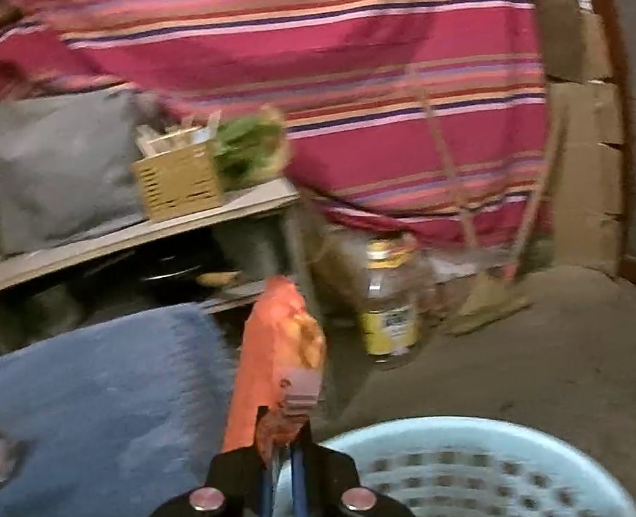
Checking: how far is the spot at x=564, y=504 from my camera right now? -> 20.4cm
What's the depth to the spot at x=346, y=414? -> 98.2cm
what depth is the spot at x=234, y=333 at -> 103.3cm
For this image, is the spot at x=103, y=105 less than 46cm away from the camera? Return a boolean. -> false
Order the spot at x=177, y=449 and the spot at x=129, y=241 by distance to the camera: which is closest? -> the spot at x=177, y=449
What depth would a depth sensor at the camera report for the spot at x=24, y=171? -> 75.4cm
